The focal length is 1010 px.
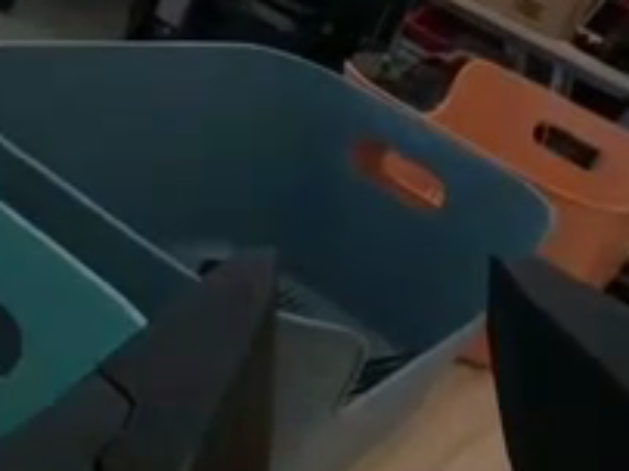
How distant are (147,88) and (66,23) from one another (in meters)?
3.333

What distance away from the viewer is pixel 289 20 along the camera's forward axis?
3.010m

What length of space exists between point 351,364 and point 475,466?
8.02 inches

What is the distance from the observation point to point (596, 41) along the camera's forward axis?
9.763 ft

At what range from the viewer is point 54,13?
3652mm

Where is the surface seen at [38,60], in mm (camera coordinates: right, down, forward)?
(-109, -69, 391)

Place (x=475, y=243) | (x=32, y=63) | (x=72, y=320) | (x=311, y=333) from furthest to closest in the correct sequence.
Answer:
1. (x=475, y=243)
2. (x=32, y=63)
3. (x=311, y=333)
4. (x=72, y=320)

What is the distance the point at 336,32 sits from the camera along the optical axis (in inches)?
126.00

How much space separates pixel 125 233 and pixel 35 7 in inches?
140.09

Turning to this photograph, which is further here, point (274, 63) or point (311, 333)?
point (274, 63)

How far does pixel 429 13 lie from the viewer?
3.449 m

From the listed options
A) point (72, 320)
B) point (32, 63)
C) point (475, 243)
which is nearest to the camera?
point (72, 320)

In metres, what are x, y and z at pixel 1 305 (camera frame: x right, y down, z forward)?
(-0.081, 0.018, 0.263)

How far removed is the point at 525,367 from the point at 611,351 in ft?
0.048

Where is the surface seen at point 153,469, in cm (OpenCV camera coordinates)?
(-1.0, 1.4, 6.3)

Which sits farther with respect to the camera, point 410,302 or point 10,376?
point 410,302

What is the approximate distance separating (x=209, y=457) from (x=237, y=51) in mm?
461

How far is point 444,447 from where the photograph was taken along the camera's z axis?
1.595 feet

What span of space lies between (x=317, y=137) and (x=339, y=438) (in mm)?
227

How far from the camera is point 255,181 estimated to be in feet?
1.827

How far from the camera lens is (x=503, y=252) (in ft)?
1.630

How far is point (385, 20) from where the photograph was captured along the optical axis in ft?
11.150
